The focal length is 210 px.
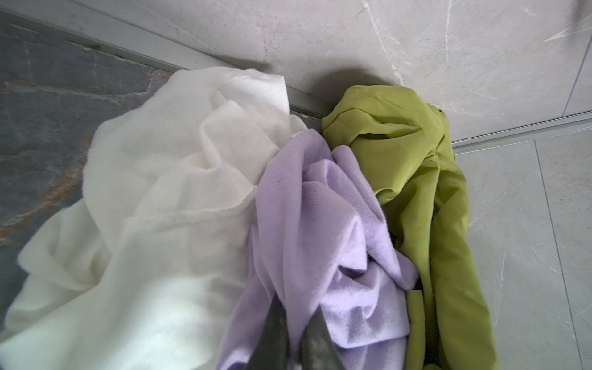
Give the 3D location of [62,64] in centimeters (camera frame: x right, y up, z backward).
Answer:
(-13.1, 5.8, -11.5)

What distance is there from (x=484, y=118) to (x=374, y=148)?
0.436 meters

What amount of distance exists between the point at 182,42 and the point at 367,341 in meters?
0.238

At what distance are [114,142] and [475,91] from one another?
430mm

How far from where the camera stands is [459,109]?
1.224 feet

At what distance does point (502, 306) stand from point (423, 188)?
69.1 centimetres

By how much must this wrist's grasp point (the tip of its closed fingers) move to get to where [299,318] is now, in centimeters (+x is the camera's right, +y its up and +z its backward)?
(0.2, 0.6, 2.5)

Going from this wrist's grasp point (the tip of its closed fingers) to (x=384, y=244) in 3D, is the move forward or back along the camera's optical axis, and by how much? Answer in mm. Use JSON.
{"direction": "forward", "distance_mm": 32}

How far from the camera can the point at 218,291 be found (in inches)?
4.33

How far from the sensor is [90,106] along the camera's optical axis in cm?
12.1

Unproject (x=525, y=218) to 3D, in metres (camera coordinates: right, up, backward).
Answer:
(0.596, -0.104, -0.537)

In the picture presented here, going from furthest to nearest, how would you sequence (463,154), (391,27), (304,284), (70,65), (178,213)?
(463,154)
(391,27)
(70,65)
(178,213)
(304,284)

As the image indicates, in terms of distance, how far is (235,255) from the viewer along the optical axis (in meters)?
0.113

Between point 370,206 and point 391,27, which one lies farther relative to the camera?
point 391,27

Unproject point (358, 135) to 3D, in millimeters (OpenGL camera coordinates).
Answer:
(55, 34, -186)

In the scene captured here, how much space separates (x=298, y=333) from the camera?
0.069 metres

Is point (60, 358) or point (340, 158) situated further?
point (340, 158)

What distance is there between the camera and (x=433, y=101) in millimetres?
333

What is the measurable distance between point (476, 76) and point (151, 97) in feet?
1.189

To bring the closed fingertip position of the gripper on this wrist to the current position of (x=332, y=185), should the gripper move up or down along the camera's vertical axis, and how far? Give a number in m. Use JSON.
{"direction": "up", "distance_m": 0.045}

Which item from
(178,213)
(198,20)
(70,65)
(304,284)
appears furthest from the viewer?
(198,20)

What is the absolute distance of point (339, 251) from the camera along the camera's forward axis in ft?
0.276

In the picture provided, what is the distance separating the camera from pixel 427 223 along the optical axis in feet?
0.522

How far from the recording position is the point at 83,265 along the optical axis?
0.097 m

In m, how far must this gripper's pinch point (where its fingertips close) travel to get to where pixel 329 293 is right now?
0.016

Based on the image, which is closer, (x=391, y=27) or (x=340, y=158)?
(x=340, y=158)

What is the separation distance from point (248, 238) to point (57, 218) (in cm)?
8.7
